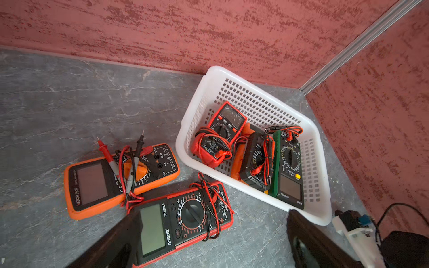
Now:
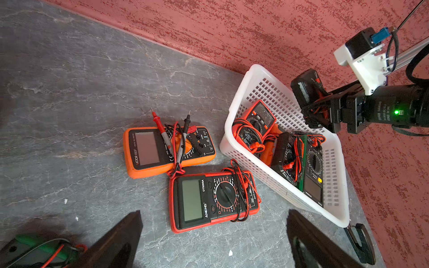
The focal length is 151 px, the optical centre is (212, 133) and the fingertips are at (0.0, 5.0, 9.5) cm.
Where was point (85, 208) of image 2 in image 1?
[27, 264]
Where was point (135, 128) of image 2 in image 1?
[77, 164]
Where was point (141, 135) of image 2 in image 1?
[84, 170]
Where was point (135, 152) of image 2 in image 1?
[76, 192]
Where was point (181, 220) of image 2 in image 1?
[138, 255]
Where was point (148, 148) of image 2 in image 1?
[93, 183]
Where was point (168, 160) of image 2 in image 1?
[117, 191]
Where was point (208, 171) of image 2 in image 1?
[174, 191]
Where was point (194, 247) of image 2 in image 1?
out of view
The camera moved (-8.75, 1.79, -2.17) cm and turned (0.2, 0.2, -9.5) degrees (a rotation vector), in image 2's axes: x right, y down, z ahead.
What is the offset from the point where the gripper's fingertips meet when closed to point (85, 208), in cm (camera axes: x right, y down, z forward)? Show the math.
In image 1: (27, 264)
Lens distortion: small
Without the rotation = (27, 264) rotated by (-0.2, -0.2, 9.5) degrees = (6, 233)
Disparity in x = 6 - 85 = -79 px
Pixels from centre = 6 - 212 = -206 px
Depth = (focal length * move right - pixels from centre * move ahead) / disparity = (151 * (-8.75) - (-206) * (-2.17)) / (-79) = (-1321.25 - 447.02) / (-79) = -1768.27 / (-79) = 22.4 cm
Right of the camera ≈ -18.9 cm
Down from the camera ≈ 10.6 cm
From the fingertips = (right, down, depth) - fingertips = (-18.9, 10.6, 22.4) - (0.0, 5.0, 9.5) = (-18.9, 5.6, 12.9) cm
Would closing now pinch that exact spot? no
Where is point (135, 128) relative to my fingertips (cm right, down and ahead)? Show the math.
In image 1: (77, 164)
Lens distortion: small
Without the rotation = (77, 164) rotated by (-0.2, -0.2, 9.5) degrees = (73, 142)
Disparity in x = 73 - 135 = -62 px
Pixels from centre = 73 - 212 = -139 px
Depth = (focal length * move right - pixels from centre * move ahead) / disparity = (151 * (-8.75) - (-139) * (-2.17)) / (-62) = (-1321.25 - 301.63) / (-62) = -1622.88 / (-62) = 26.2 cm
Right of the camera ≈ -13.6 cm
Down from the camera ≈ -0.7 cm
From the fingertips = (right, down, depth) - fingertips = (-13.6, -0.7, 26.2) - (0.0, 5.0, 9.5) = (-13.6, -5.7, 16.7) cm
Would closing now pinch that exact spot? no
